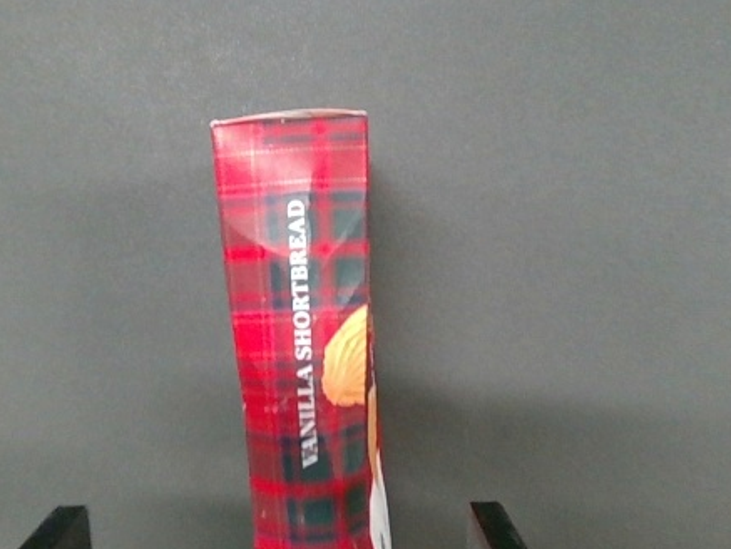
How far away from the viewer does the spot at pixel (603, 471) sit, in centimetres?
About 28.1 centimetres from the camera.

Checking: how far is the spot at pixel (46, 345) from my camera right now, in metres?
About 0.265 metres.

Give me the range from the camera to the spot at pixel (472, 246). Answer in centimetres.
It's 27.2 centimetres away.

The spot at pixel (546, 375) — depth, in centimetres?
Depth: 27.7 centimetres.

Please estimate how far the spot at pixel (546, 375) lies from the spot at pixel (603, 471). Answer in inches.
Straight line: 1.9 inches.

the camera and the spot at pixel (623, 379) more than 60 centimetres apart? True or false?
false

